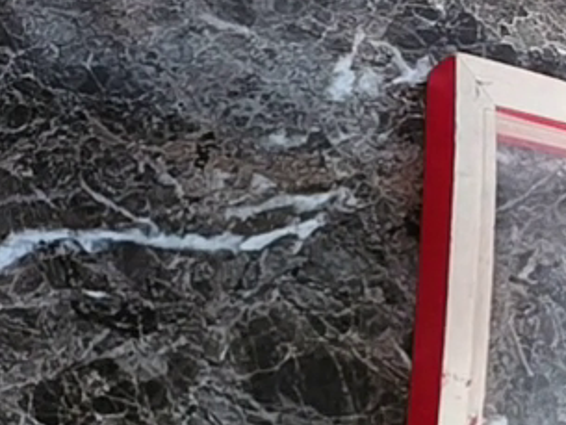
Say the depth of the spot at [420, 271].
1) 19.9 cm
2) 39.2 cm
1) 19.9 cm
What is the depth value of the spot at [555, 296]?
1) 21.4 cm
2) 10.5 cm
1) 21.4 cm
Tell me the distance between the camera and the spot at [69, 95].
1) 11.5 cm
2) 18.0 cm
2) 18.0 cm
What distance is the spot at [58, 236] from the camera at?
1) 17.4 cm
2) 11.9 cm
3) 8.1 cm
1) 17.4 cm
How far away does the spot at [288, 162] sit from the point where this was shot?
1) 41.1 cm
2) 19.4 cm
2) 19.4 cm
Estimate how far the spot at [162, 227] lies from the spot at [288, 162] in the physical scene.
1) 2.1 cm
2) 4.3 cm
2) 4.3 cm
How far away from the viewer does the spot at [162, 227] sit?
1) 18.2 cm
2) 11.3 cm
1) 18.2 cm
